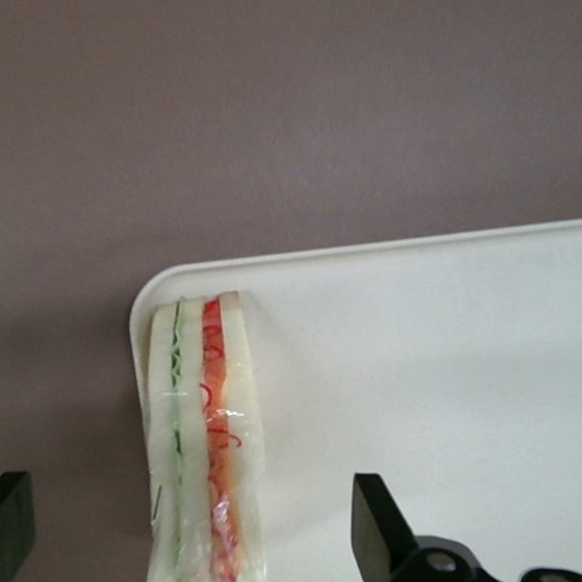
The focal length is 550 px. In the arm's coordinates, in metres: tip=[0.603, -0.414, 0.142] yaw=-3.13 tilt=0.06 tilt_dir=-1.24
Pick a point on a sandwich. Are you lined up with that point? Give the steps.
Sandwich: at (204, 454)
Spot straight below the gripper: (214, 399)
Gap right in the image ≈ -0.003 m
Gap up in the image ≈ -0.019 m
Image right, in the arm's axes = (cos(yaw), sin(yaw)) = (cos(-3.13), sin(-3.13)) = (-1.000, -0.012)
Image up, in the arm's axes = (-sin(yaw), cos(yaw)) = (0.012, -1.000)
Move = gap right × image right + gap up × image up = -0.003 × (-1.000, -0.012) + (-0.019) × (0.012, -1.000) = (0.003, 0.019) m
Target = tip + move = (0.603, -0.414) + (0.003, 0.019) = (0.606, -0.395) m
Length of the move = √(0.003² + 0.019²) = 0.019 m
Lined up (within 0.02 m)? 0.019 < 0.02, so yes
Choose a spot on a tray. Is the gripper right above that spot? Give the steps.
Tray: at (485, 384)
Spot straight below the gripper: (214, 399)
Gap right in the image ≈ 0.148 m
Gap up in the image ≈ -0.007 m (measured parallel to the ground, though from here the point appears above the landing spot)
Image right, in the arm's axes = (cos(yaw), sin(yaw)) = (cos(-3.13), sin(-3.13)) = (-1.000, -0.012)
Image up, in the arm's axes = (-sin(yaw), cos(yaw)) = (0.012, -1.000)
Move = gap right × image right + gap up × image up = 0.148 × (-1.000, -0.012) + (-0.007) × (0.012, -1.000) = (-0.148, 0.005) m
Target = tip + move = (0.603, -0.414) + (-0.148, 0.005) = (0.455, -0.409) m
Length of the move = √((-0.148)² + 0.005²) = 0.148 m
Lined up (within 0.02 m)? 0.148 ≥ 0.02, so no
